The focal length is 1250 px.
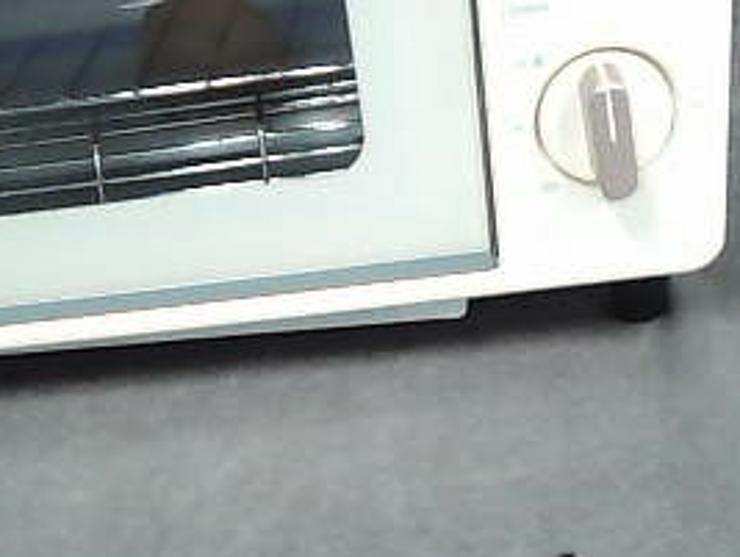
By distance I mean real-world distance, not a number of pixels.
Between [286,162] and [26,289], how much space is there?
9.0cm

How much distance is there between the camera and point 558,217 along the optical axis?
0.36m

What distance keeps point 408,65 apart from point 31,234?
0.397ft

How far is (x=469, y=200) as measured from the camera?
1.184 ft

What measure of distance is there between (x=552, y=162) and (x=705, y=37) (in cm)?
4.9

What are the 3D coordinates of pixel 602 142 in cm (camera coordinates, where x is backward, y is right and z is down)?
(-33.9, 6.1, -3.5)

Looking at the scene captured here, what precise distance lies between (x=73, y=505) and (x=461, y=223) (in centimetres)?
13.8

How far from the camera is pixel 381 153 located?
35.5 centimetres

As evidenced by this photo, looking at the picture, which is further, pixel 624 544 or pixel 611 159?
pixel 611 159

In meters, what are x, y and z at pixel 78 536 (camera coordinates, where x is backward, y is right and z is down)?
(-0.338, -0.081, 0.071)

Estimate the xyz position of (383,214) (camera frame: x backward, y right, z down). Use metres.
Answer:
(-0.364, 0.004, -0.018)

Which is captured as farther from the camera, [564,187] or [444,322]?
[444,322]

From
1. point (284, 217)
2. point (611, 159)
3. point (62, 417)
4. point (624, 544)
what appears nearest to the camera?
point (624, 544)

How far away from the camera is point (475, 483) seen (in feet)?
1.11

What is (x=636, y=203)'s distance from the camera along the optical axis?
1.174 ft

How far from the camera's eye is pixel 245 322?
0.38m

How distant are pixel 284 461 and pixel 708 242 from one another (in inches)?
5.36

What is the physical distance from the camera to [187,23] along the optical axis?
340 millimetres

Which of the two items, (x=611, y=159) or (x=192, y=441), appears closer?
(x=611, y=159)

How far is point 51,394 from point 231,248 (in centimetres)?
8.6

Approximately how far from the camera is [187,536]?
0.33 meters

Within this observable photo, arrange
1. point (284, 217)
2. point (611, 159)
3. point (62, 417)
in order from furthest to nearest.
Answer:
point (62, 417)
point (284, 217)
point (611, 159)

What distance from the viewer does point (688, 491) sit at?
1.070 ft
